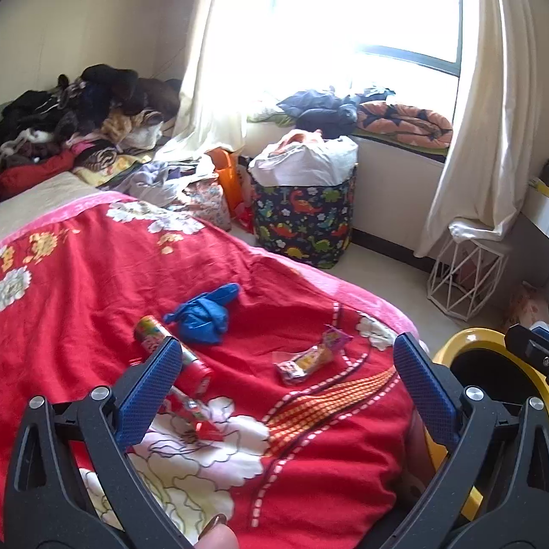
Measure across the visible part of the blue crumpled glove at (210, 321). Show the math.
Actual size: about 5.4 cm
Opposite edges: (197, 296), (221, 340)
Apparent size = sqrt((221 - 197)^2 + (340 - 296)^2) = 50 px
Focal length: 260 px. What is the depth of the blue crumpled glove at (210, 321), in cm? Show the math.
Depth = focal length * actual size / apparent size = 260 * 5.4 / 50 = 28.1 cm
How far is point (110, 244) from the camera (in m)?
0.365
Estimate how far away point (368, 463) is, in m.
0.171
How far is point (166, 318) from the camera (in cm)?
25.4
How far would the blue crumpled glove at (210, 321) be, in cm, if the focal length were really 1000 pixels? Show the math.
Depth = focal length * actual size / apparent size = 1000 * 5.4 / 50 = 108.0 cm
